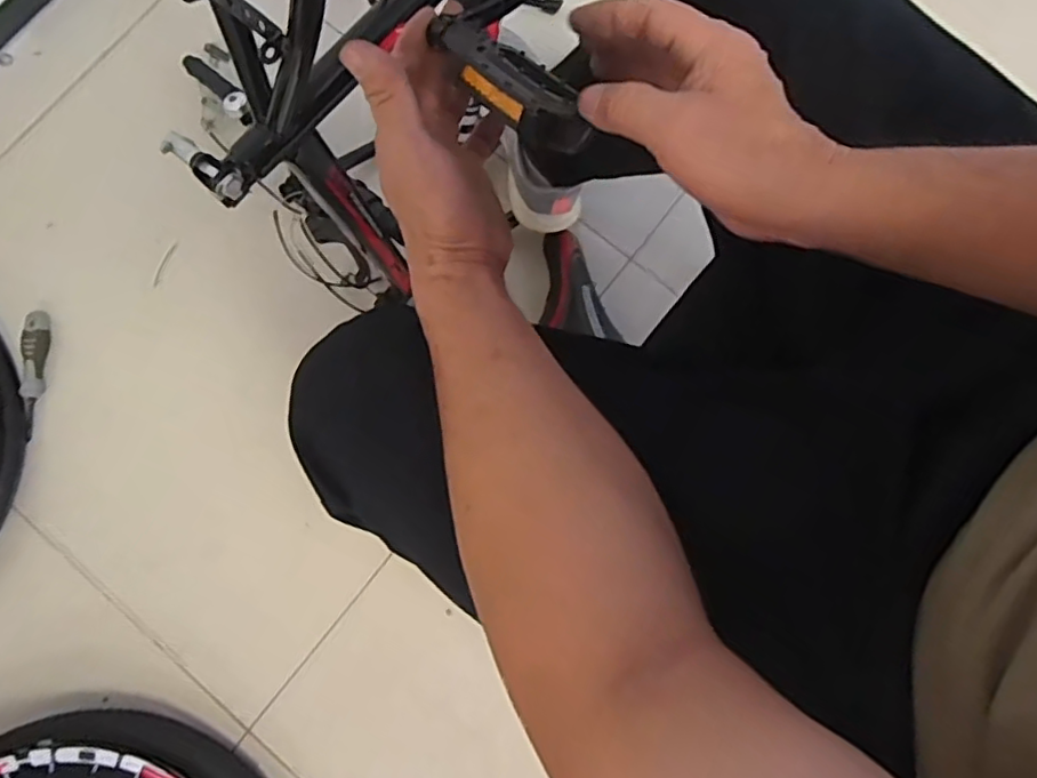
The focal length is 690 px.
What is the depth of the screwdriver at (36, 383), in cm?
90.6
